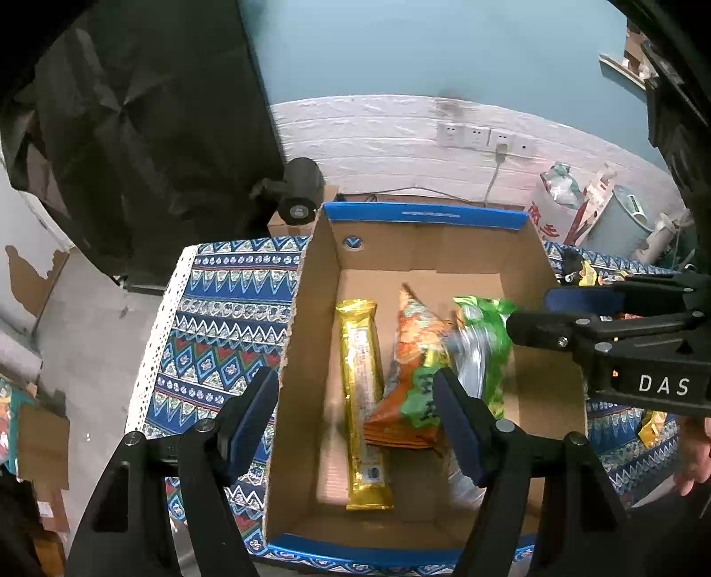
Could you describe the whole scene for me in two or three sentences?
An open cardboard box with blue edges sits on a table covered by a blue patterned cloth, with a few colorful packages inside it. Black gripper fingers reach in from the bottom of the view, and another black gripper marked "DAS" comes in from the right. Behind the table are a light blue wall with a white brick-like lower section, some power outlets and a large black sheet hanging on the left.
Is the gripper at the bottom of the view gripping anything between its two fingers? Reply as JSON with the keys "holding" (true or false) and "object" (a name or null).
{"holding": false, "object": null}
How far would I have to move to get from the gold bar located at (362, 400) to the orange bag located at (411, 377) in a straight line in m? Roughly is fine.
0.05
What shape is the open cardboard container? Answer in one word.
Rectangular
